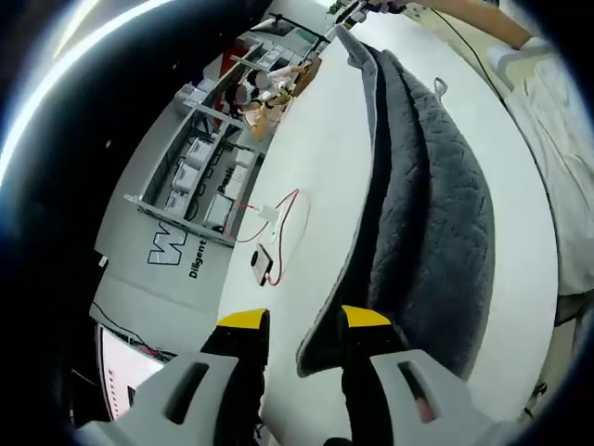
depth of the surface at x=310, y=121 (m) = 0.7
depth of the surface at x=172, y=149 (m) = 2.0
depth of the surface at x=167, y=268 (m) = 2.1
depth of the surface at x=271, y=54 (m) = 3.0
depth of the surface at x=265, y=213 (m) = 0.6
depth of the surface at x=222, y=122 (m) = 2.7
depth of the surface at x=354, y=218 (m) = 0.3
direct distance the surface at x=271, y=54–the surface at x=354, y=218 (m) = 4.5
